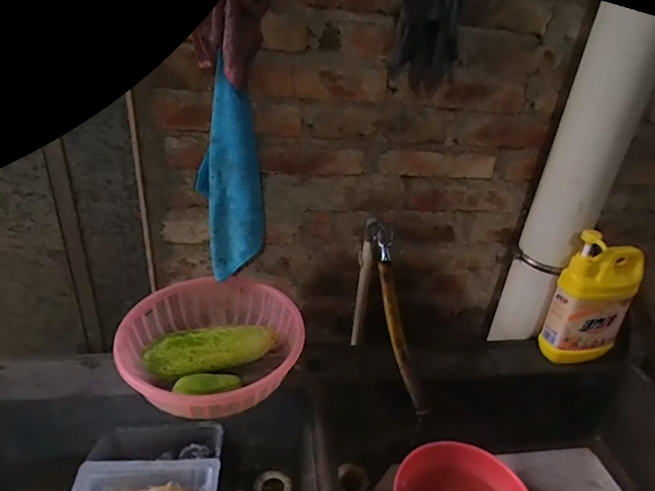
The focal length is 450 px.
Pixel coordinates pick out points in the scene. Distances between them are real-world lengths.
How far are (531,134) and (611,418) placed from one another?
55.3 centimetres

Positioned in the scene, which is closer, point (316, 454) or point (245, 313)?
point (316, 454)

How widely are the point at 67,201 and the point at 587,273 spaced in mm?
984

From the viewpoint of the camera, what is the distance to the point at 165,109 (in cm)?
68.9

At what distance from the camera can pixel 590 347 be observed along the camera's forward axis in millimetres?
774

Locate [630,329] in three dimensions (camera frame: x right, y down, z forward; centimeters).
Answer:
(72.6, 20.3, 102.7)

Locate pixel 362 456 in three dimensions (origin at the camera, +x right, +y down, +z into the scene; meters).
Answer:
(0.062, 0.366, 0.780)

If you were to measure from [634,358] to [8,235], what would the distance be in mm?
1426

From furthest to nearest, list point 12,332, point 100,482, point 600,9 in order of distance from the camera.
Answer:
1. point 12,332
2. point 600,9
3. point 100,482

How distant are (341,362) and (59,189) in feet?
2.139

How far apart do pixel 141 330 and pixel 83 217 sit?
14.42 inches

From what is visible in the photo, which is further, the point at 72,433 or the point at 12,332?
the point at 12,332

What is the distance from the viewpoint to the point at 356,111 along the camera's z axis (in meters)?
0.721

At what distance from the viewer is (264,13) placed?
630 millimetres

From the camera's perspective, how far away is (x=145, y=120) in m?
0.694

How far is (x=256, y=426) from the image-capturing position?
2.606 feet

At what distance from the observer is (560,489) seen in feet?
2.487

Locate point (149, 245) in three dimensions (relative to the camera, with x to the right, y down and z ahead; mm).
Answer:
(-294, -1, 780)

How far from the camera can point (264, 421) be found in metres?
0.781

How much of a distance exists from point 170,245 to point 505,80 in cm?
63.0

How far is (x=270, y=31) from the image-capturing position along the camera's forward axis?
2.147 ft

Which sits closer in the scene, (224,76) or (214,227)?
(224,76)

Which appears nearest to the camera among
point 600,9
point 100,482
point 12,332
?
point 100,482
